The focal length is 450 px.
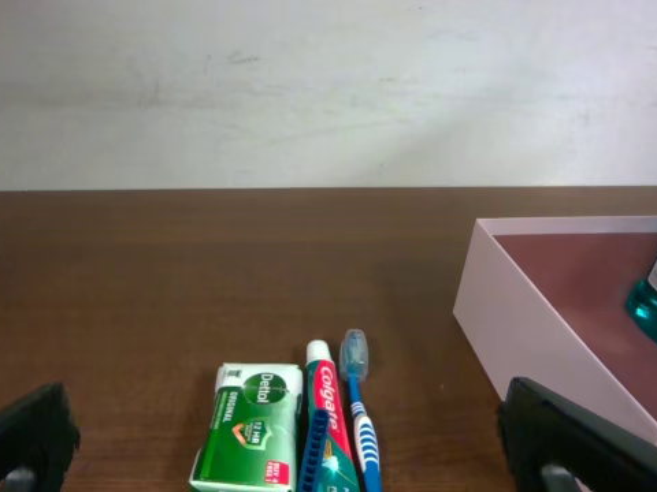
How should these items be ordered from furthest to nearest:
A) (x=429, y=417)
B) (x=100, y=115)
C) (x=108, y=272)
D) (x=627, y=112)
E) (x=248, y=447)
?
(x=627, y=112) → (x=100, y=115) → (x=108, y=272) → (x=429, y=417) → (x=248, y=447)

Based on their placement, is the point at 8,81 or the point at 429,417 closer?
the point at 429,417

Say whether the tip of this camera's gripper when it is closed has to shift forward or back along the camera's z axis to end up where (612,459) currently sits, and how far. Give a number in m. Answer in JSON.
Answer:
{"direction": "back", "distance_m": 0.027}

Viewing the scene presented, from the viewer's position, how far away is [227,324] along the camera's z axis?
36.7 cm

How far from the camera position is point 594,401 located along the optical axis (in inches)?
8.84

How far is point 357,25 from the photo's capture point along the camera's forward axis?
52.4 cm

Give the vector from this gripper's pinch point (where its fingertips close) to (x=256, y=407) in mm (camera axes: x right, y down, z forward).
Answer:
(-34, 61, 163)

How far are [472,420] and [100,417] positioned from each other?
0.246 meters

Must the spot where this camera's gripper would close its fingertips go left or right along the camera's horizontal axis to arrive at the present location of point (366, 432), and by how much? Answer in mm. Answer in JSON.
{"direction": "right", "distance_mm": 31}

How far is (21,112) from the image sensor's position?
521mm

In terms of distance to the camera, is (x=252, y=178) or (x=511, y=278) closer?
(x=511, y=278)

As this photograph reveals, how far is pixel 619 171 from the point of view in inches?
26.00

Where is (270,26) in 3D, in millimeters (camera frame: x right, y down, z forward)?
(-69, -256, 512)

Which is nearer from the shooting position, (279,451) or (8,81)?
(279,451)

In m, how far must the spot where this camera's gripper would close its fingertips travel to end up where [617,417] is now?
0.186

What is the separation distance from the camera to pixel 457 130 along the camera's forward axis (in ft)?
1.981

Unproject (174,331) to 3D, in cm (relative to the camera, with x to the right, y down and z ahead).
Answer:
(-12.7, 7.0, 35.5)

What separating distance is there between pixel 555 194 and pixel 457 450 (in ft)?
1.537

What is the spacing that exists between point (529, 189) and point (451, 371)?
0.403 metres

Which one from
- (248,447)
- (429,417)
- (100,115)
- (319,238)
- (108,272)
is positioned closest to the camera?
(248,447)

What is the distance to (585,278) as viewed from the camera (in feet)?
1.292

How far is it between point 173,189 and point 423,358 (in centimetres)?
41.4

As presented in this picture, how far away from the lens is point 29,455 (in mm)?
75

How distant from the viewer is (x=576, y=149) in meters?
0.636

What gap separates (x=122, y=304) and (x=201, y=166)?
0.849 feet

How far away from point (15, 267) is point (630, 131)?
772 mm

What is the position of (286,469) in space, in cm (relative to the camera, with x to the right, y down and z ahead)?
(-2.2, 11.7, 23.0)
